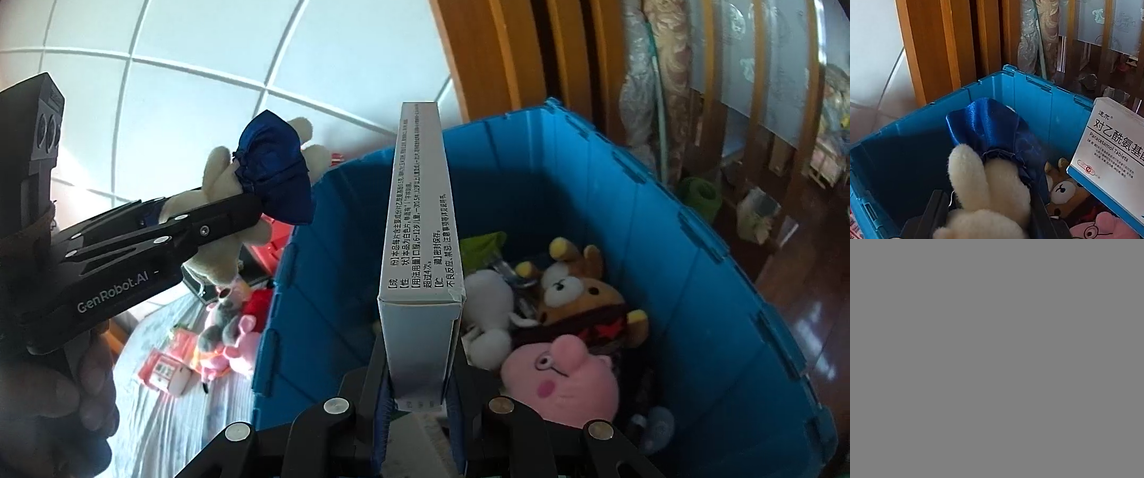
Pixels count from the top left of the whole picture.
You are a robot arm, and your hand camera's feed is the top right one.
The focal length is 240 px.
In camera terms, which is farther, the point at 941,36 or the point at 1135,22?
the point at 1135,22

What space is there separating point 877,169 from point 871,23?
46.6 centimetres

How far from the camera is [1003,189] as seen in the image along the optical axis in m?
0.10

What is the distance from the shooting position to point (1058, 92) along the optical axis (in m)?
0.46

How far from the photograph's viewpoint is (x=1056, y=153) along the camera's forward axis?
514 millimetres

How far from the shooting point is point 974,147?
0.389 feet

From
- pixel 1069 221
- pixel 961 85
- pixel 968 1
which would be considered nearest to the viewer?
pixel 1069 221

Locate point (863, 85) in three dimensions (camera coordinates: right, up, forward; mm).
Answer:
(-413, 111, 677)

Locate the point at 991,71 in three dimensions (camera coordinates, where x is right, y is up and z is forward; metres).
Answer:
(-0.021, 0.185, 0.918)

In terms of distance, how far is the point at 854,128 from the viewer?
2.257 feet

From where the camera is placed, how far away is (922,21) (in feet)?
2.11

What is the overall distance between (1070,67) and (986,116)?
1426mm

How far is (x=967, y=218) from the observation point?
90mm

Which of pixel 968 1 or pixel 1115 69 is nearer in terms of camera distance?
pixel 968 1

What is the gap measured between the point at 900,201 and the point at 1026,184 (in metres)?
0.43

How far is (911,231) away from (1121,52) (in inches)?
55.33

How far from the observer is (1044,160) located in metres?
0.14
